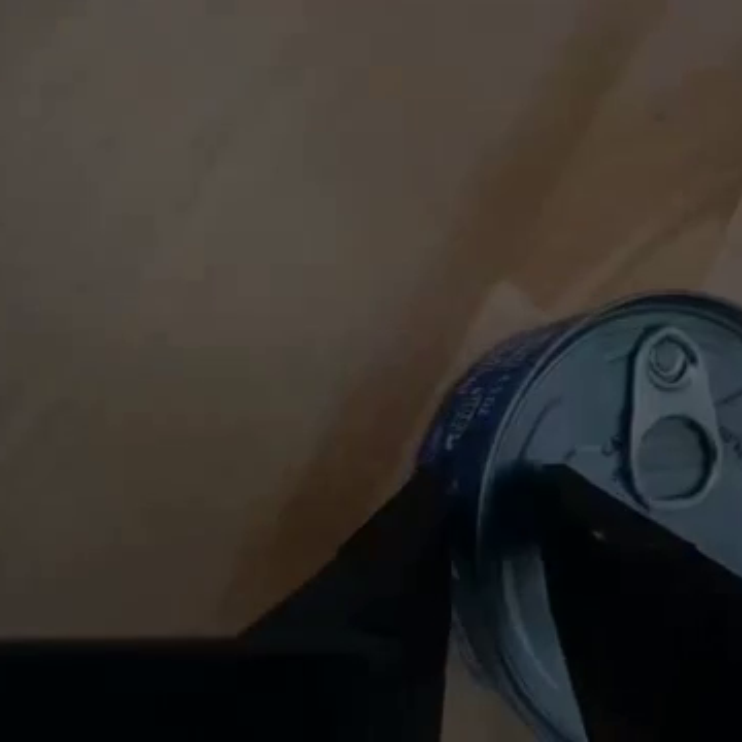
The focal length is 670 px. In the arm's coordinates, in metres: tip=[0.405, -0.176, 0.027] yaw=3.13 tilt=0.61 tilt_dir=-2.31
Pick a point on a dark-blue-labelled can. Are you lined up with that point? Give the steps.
Dark-blue-labelled can: at (681, 475)
Where the gripper would land if it went straight down: (443, 485)
Offset right in the picture ≈ 0.028 m
Offset up in the picture ≈ 0.002 m
Picture right, in the arm's axes = (cos(yaw), sin(yaw)) = (cos(3.13), sin(3.13)) = (-1.000, 0.012)
Picture up, in the arm's axes = (-sin(yaw), cos(yaw)) = (-0.012, -1.000)
Move = offset right · picture right + offset up · picture up = 0.028 · (-1.000, 0.012) + 0.002 · (-0.012, -1.000) = (-0.028, -0.002) m
Goal = tip + move = (0.405, -0.176) + (-0.028, -0.002) = (0.377, -0.178) m
Length of the move = √((-0.028)² + (-0.002)²) = 0.028 m
Lined up (within 0.02 m)? 0.028 ≥ 0.02, so no
